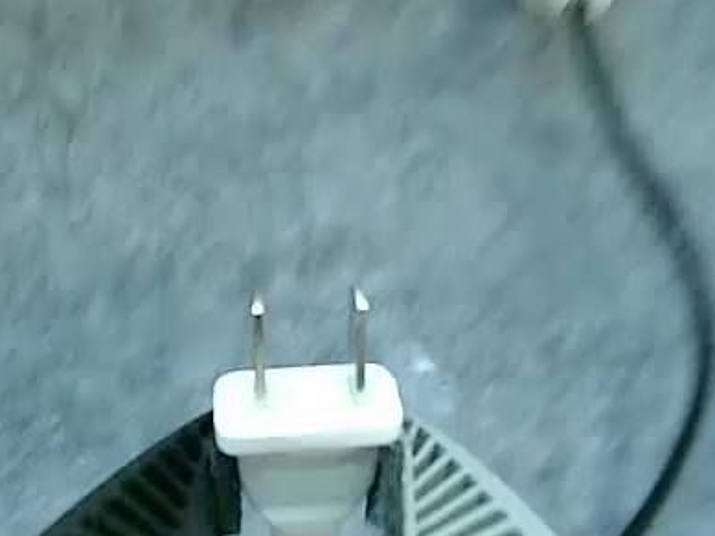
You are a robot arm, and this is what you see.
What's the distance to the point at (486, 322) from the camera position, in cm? ~19 centimetres.
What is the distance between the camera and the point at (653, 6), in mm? ~201 millimetres.
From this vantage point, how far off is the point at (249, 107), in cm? ~20 centimetres.
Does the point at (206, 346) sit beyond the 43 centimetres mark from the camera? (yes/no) No.
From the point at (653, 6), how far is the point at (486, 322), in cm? ~8 centimetres.
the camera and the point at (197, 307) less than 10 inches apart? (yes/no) Yes.
